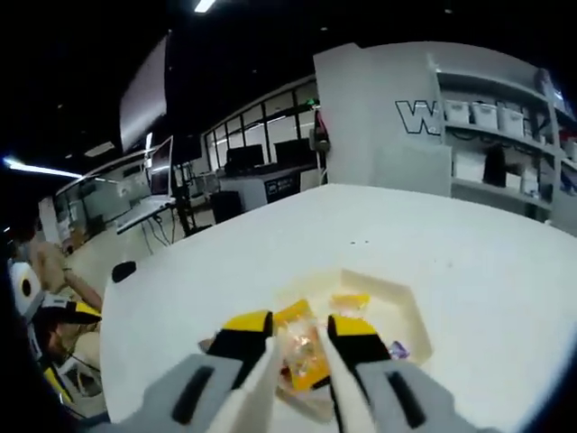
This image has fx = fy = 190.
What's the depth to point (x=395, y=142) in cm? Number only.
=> 198
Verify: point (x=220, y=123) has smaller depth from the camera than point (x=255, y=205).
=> no
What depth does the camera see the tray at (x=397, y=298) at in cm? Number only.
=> 23
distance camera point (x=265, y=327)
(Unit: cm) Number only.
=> 8
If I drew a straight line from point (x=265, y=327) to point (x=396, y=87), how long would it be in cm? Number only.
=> 270
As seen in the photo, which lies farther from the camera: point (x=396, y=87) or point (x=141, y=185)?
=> point (x=141, y=185)
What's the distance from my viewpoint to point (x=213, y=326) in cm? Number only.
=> 24
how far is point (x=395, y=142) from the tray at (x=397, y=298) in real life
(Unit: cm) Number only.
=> 236
